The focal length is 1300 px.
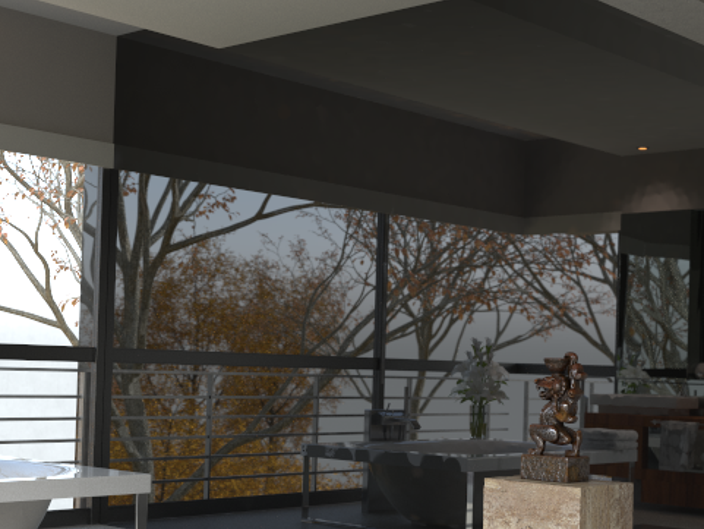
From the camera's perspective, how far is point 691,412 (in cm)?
531

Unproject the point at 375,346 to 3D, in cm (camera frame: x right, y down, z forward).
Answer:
(12, 41, 646)

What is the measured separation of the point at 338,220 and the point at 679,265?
193cm

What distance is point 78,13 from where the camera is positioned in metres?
7.56

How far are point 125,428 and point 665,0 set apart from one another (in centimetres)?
439

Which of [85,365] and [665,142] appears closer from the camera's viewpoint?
[665,142]

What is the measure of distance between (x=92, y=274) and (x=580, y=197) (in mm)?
7331

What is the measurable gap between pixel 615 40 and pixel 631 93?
0.25 meters

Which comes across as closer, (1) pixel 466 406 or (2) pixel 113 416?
(1) pixel 466 406

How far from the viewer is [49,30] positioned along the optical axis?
767cm

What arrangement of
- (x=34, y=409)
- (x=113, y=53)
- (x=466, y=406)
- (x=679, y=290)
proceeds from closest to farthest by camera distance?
(x=679, y=290)
(x=466, y=406)
(x=113, y=53)
(x=34, y=409)

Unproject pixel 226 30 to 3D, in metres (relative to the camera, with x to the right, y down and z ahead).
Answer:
(-0.67, -1.25, 6.99)

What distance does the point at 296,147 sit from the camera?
6931 mm

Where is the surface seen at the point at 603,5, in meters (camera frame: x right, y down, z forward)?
(1.09, -1.12, 5.74)

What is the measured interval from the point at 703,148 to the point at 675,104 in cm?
23

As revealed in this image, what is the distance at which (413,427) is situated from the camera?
626 cm

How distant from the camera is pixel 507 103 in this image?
6.04 metres

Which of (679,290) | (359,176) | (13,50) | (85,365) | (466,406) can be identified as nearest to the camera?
(679,290)

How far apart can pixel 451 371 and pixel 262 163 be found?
67.7 inches

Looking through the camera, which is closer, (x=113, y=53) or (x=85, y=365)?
(x=113, y=53)

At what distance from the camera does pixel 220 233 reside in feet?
23.9

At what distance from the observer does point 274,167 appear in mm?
7030

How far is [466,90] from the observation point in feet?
20.4
